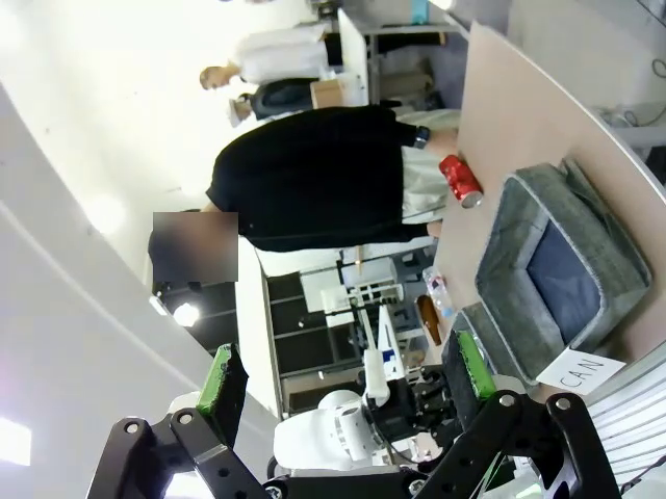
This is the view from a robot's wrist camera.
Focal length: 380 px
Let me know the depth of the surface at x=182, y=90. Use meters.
The camera is 3.229 m from the surface at x=182, y=90.
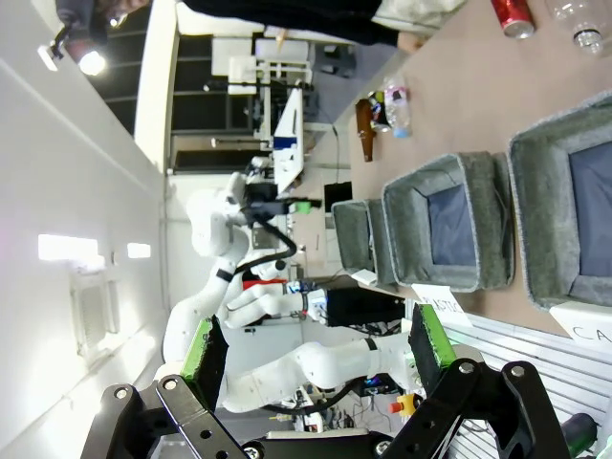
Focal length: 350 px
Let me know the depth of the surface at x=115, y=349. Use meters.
The camera is 2.821 m from the surface at x=115, y=349.
